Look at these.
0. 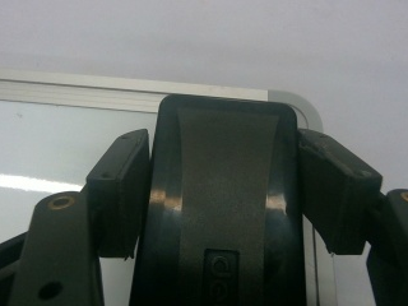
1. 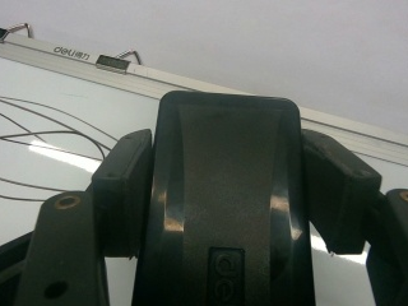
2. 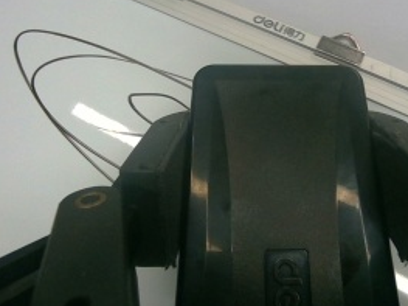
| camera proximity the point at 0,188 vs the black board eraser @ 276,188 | the black board eraser @ 276,188 |
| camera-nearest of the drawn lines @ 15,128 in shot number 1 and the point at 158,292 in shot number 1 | the point at 158,292 in shot number 1 |
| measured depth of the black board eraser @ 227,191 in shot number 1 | 3.2 in |
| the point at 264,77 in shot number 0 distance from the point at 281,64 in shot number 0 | 0.5 in |
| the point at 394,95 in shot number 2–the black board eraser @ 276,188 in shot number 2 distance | 2.9 in |
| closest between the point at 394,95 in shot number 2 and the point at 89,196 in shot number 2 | the point at 89,196 in shot number 2 |
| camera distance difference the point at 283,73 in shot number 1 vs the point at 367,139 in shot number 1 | 1.0 in |
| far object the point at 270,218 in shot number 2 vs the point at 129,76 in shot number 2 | the point at 129,76 in shot number 2 |
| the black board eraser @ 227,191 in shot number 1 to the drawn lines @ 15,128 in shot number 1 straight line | 5.0 in |
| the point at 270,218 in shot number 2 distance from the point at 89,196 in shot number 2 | 1.5 in |
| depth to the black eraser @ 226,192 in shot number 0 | 3.2 in |
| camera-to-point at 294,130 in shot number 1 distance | 3.7 in |
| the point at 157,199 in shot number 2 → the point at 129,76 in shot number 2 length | 3.0 in |
